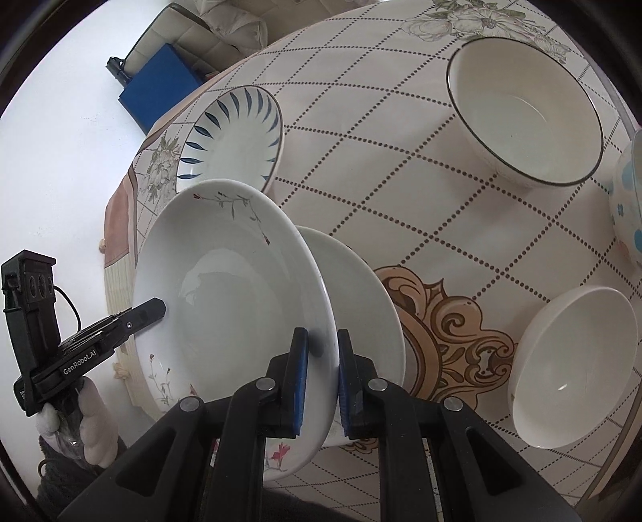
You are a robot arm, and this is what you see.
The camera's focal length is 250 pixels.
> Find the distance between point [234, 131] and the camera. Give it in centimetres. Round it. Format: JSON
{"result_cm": 26}
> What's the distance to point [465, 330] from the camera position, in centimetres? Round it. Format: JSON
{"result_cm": 16}
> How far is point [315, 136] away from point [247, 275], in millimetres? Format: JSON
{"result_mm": 148}
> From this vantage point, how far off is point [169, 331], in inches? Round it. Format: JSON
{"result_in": 8}
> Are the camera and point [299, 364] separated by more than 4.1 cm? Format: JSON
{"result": true}
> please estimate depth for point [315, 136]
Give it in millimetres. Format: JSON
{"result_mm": 211}
